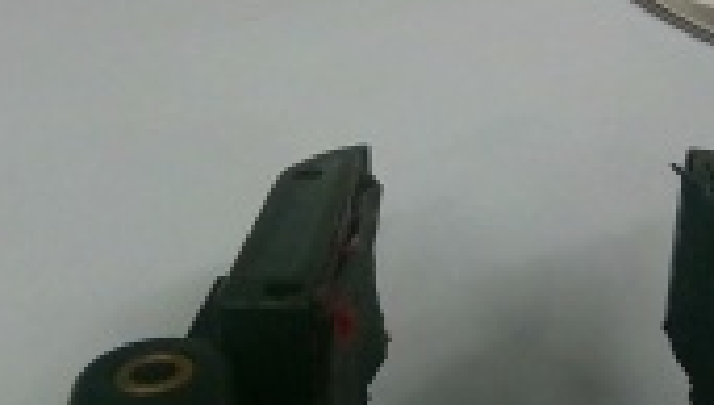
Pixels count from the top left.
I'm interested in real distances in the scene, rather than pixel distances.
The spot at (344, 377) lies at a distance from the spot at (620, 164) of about 7.8 cm.
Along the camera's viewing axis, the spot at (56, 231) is 13.8 cm out.
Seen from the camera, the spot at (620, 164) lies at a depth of 13.8 cm.
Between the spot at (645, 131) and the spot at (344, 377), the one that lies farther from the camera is the spot at (645, 131).
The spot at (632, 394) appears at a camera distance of 11.7 cm.
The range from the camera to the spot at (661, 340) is 12.1 cm.
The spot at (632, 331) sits 12.2 cm from the camera.
